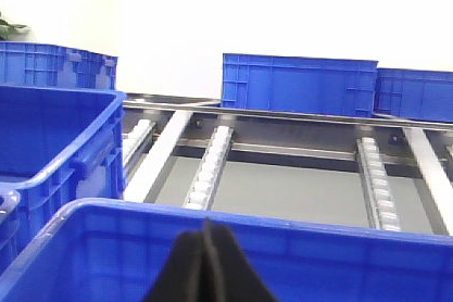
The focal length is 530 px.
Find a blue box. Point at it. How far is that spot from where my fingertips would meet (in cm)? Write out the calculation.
Where the fingertips would meet: at (207, 269), depth ≈ 11.7 cm
Blue box: at (301, 85), depth ≈ 148.9 cm
Ahead = object depth - fingertip depth = 148.9 - 11.7 = 137.2 cm
Right of the fingertips ≈ 29.8 cm
Down from the fingertips ≈ -13.5 cm
Total distance = √(ahead² + right² + down²) = √(137.2² + 29.8² + (-13.5)²) = 141.0 cm
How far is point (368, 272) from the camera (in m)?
0.480
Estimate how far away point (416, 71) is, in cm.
174.1
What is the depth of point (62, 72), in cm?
172.0
